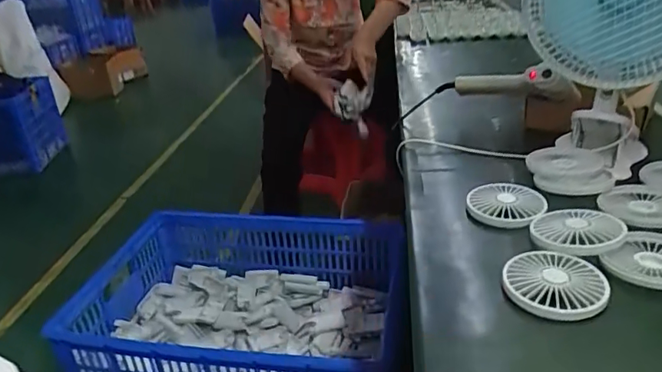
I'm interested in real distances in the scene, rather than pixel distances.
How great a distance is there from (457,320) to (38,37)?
244.8 centimetres

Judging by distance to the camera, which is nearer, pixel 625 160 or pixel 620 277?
pixel 620 277

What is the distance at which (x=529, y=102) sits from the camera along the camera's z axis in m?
0.836

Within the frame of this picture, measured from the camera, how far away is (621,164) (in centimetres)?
69.0

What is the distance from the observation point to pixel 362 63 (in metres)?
1.329

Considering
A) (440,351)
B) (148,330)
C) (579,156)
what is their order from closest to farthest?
(440,351), (579,156), (148,330)

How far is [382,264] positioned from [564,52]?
0.690 m

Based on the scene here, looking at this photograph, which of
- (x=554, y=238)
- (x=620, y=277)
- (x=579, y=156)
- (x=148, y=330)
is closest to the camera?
(x=620, y=277)

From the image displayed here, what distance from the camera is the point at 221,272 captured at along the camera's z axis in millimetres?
1262

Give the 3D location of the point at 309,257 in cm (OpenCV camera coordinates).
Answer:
(-5.2, 17.8, 125.8)

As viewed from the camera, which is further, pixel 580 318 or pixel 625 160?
pixel 625 160

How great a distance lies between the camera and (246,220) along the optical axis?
1.193m

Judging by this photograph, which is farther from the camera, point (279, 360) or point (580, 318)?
point (279, 360)

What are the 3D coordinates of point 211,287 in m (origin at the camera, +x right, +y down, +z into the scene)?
(-0.288, 0.243, 1.222)

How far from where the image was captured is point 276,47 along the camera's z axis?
115.7cm

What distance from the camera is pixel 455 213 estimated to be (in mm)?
605

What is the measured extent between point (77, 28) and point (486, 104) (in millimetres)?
2110

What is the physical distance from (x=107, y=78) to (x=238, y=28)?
730 millimetres

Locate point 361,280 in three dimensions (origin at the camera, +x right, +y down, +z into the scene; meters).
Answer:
(0.076, 0.238, 1.274)

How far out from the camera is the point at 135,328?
3.680ft

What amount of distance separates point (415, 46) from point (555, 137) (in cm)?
86.4

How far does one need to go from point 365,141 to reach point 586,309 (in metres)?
1.027

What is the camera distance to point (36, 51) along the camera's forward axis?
2.218 m
